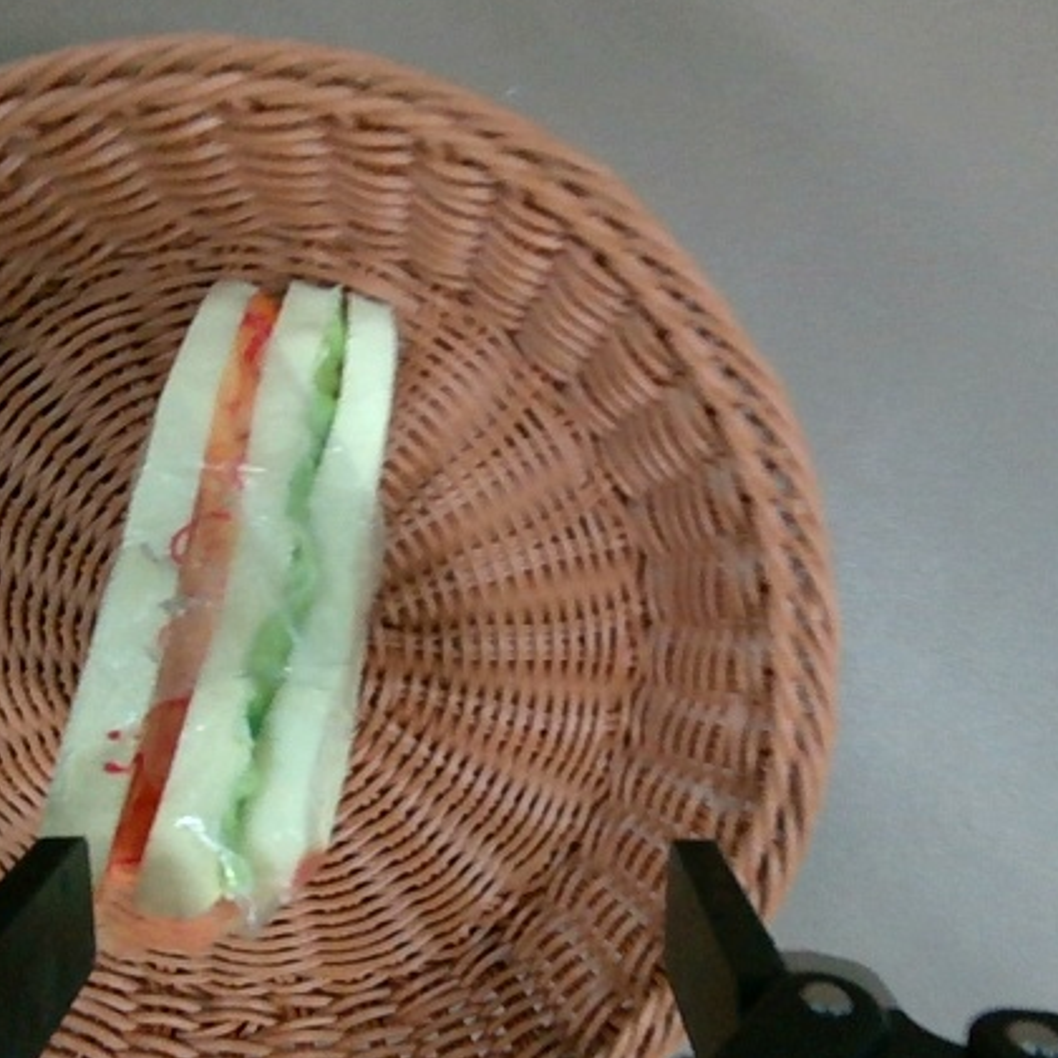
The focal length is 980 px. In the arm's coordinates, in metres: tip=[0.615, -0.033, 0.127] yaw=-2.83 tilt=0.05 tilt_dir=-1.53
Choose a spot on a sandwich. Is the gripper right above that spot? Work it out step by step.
Sandwich: pixel (240, 618)
Going straight down, the gripper lands at: (409, 686)
Offset right in the image ≈ -0.029 m
Offset up in the image ≈ 0.034 m
Image right, in the arm's axes = (cos(yaw), sin(yaw)) = (cos(-2.83), sin(-2.83)) = (-0.952, -0.307)
Image up, in the arm's axes = (-sin(yaw), cos(yaw)) = (0.307, -0.952)
Move = offset right × image right + offset up × image up = -0.029 × (-0.952, -0.307) + 0.034 × (0.307, -0.952) = (0.038, -0.023) m
Goal = tip + move = (0.615, -0.033) + (0.038, -0.023) = (0.653, -0.056) m
Length of the move = √(0.038² + (-0.023)²) = 0.044 m
Lined up (within 0.02 m)? 0.044 ≥ 0.02, so no
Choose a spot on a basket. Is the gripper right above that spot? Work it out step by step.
Basket: pixel (656, 557)
Going straight down, the gripper lands at: (409, 686)
Offset right in the image ≈ 0.068 m
Offset up in the image ≈ 0.035 m
Image right, in the arm's axes = (cos(yaw), sin(yaw)) = (cos(-2.83), sin(-2.83)) = (-0.952, -0.307)
Image up, in the arm's axes = (-sin(yaw), cos(yaw)) = (0.307, -0.952)
Move = offset right × image right + offset up × image up = 0.068 × (-0.952, -0.307) + 0.035 × (0.307, -0.952) = (-0.054, -0.054) m
Goal = tip + move = (0.615, -0.033) + (-0.054, -0.054) = (0.561, -0.087) m
Length of the move = √((-0.054)² + (-0.054)²) = 0.076 m
Lined up (within 0.02 m)? 0.076 ≥ 0.02, so no
